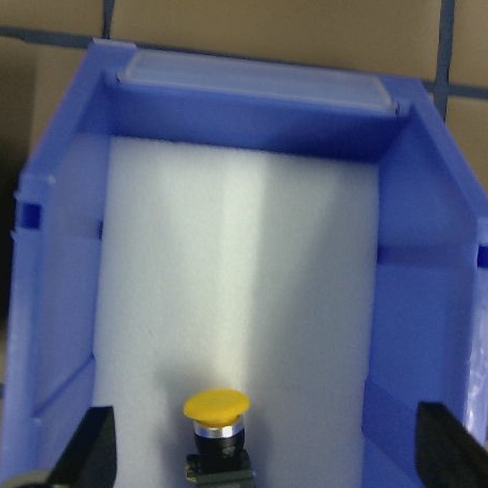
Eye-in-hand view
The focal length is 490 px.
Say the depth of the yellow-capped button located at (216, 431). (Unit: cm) About 27.3 centimetres.
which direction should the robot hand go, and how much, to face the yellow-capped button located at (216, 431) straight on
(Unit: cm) Left: 1.8 centimetres; down: 6.1 centimetres.
